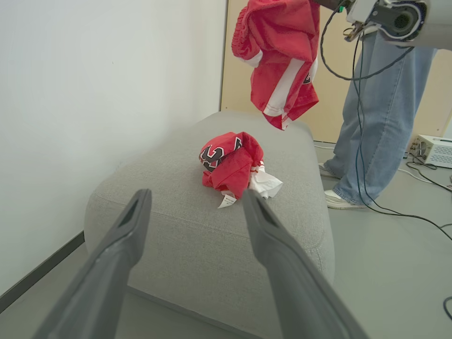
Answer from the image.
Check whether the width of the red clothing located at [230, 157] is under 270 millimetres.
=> Yes
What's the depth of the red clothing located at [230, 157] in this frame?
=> Around 455 millimetres
